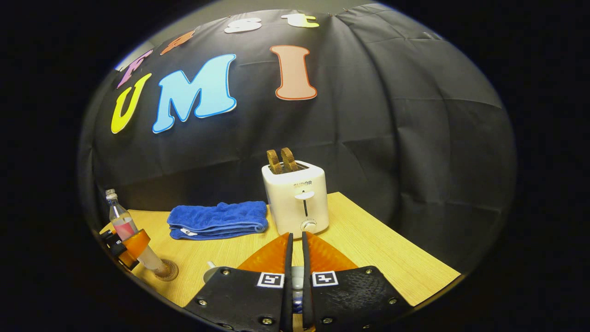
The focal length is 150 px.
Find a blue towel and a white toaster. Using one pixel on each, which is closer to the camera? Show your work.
Blue towel: at (226, 220), depth ≈ 36.0 cm
White toaster: at (296, 188), depth ≈ 27.7 cm
Comparison: 27.7 < 36.0
Closer to the camera: white toaster
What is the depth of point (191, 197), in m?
0.441
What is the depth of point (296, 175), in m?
0.287
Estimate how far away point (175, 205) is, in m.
0.430
